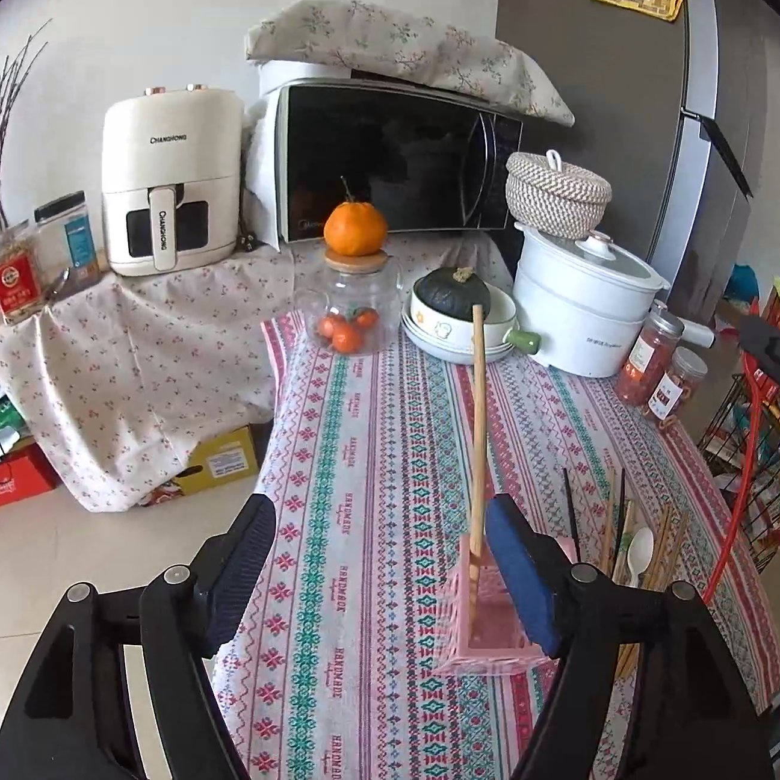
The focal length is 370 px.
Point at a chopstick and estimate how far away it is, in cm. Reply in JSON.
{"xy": [575, 537], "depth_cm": 31.1}
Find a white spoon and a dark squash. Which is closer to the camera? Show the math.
White spoon: pixel (642, 544), depth ≈ 29.9 cm
Dark squash: pixel (452, 289), depth ≈ 46.3 cm
Comparison: 29.9 < 46.3
Answer: white spoon
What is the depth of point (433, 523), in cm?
32.4
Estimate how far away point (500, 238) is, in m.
0.752
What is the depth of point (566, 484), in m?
0.364
